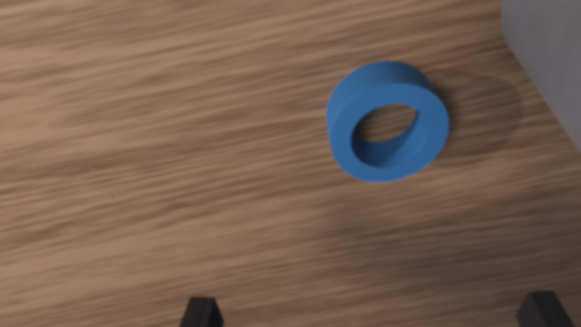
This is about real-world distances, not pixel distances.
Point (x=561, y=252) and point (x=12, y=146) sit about 31.5 cm from each other.
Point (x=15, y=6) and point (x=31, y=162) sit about 7.1 cm from each other.
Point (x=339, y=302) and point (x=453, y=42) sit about 19.4 cm from each other.
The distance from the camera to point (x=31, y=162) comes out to 18.3 cm.
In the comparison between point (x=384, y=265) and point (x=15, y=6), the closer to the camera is point (x=15, y=6).
